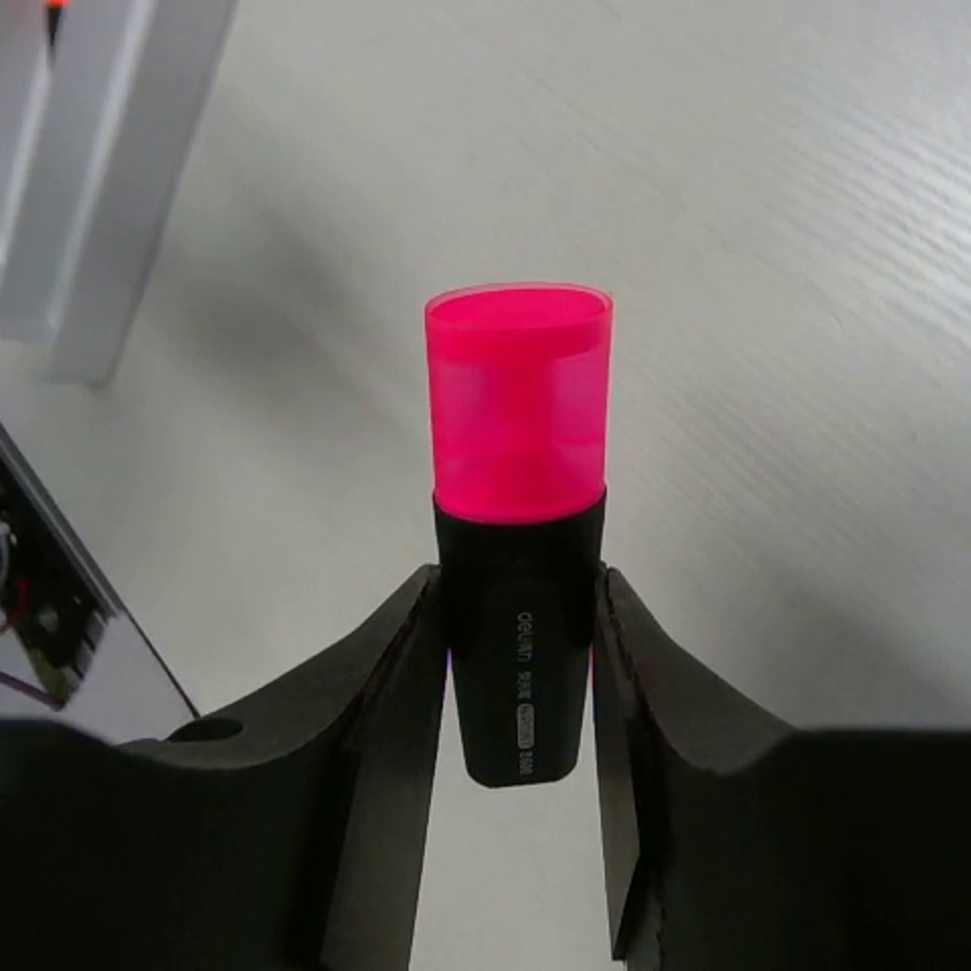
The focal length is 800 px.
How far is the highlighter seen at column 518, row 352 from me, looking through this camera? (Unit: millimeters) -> 106
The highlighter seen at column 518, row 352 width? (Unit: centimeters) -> 2.7
